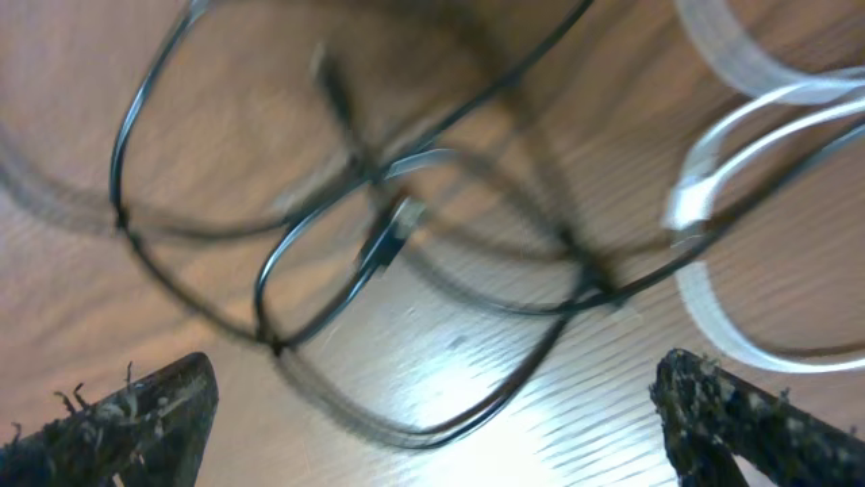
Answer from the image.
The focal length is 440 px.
- find the forward offset of the wood grain from the fingertips along the approach axis
Report lengths in centimeters. Reply in plain English.
- Estimated 13.6 centimeters.
- How much should the hand move in the plane normal to the approach direction to point right at the wood grain in centimeters? Reply in plain English.
- 9.3 centimeters left and 2.5 centimeters up.
